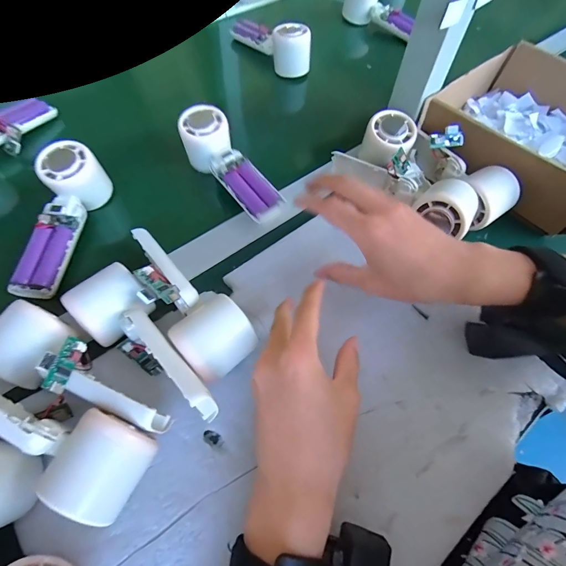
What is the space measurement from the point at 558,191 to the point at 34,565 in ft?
1.741

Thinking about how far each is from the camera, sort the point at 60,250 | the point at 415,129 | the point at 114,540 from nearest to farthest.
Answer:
the point at 114,540, the point at 60,250, the point at 415,129

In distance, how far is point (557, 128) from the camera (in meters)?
0.451

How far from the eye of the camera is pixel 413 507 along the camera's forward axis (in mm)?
251

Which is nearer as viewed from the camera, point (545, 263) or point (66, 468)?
point (66, 468)

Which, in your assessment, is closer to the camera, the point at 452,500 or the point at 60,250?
the point at 452,500

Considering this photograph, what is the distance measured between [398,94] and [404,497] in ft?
1.358

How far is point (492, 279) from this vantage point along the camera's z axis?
254 mm

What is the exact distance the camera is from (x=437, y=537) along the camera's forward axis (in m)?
0.242

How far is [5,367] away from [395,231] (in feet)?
1.011

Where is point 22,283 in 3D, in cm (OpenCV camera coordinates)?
(-24.6, 0.0, 32.3)

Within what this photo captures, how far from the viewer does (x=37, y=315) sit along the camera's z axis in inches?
10.44

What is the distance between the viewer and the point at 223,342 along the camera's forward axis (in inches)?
10.13

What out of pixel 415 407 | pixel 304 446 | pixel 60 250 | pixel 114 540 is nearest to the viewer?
pixel 304 446

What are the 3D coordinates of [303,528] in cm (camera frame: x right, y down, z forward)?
(1.1, 13.4, 18.7)

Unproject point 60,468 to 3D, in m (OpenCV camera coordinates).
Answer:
(-0.141, 0.117, 0.215)

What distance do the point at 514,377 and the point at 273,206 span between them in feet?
0.924

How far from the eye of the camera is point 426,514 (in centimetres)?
24.8

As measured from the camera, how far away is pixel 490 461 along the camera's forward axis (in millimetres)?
264

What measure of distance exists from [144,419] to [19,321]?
0.127m

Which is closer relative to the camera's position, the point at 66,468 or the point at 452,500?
the point at 66,468

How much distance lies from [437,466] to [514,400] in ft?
0.306

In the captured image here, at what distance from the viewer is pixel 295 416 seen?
0.206m
